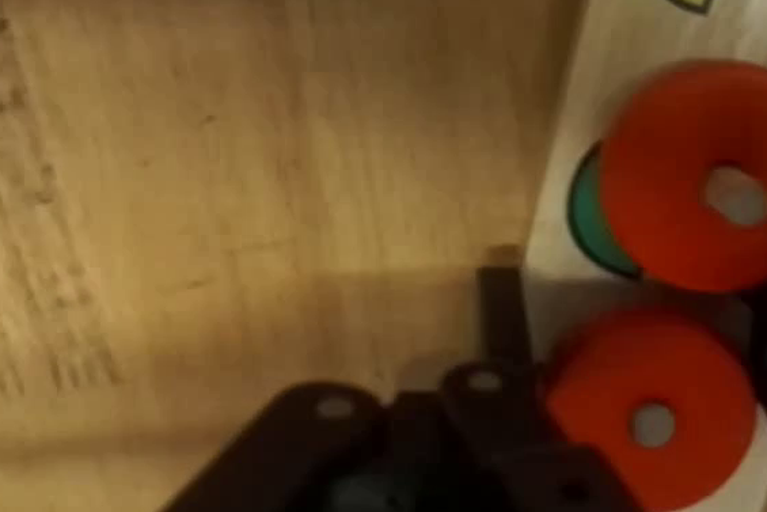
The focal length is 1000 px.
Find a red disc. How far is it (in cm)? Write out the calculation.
Position in the image: (721, 114)
Edges: (717, 61), (717, 291)
Apparent span = 291 - 61 = 230 px
Actual span ≈ 3.6 cm
Depth = focal length · actual span / apparent span = 1000 · 3.6 / 230 = 15.7 cm
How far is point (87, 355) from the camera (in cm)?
17.9
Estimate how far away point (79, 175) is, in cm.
17.2
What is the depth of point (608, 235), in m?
0.171
